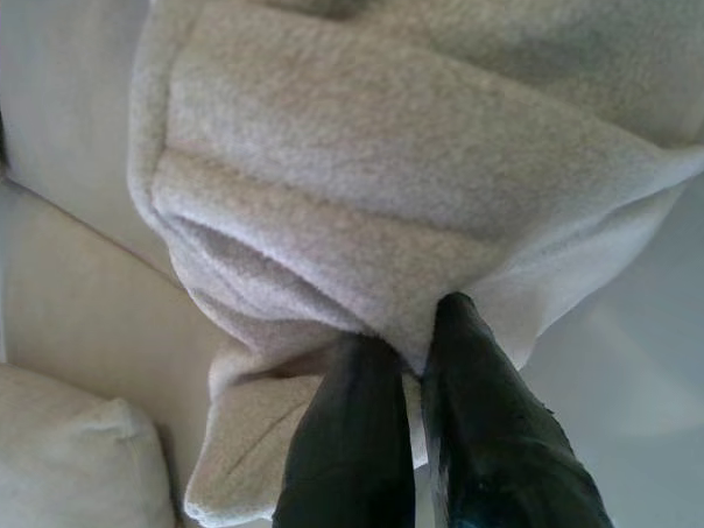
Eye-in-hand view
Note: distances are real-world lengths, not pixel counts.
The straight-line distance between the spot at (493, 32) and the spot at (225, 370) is 9.2 cm.
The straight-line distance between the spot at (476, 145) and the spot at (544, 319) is 10.5 cm.
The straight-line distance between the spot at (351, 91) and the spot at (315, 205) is 1.5 cm.
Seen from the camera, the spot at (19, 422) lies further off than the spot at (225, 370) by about 25.0 cm.
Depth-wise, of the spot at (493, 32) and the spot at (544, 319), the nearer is the spot at (493, 32).
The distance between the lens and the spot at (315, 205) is 6.3 cm.
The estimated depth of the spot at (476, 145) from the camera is 6.1 cm.
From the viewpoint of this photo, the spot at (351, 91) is 5.8 cm away.
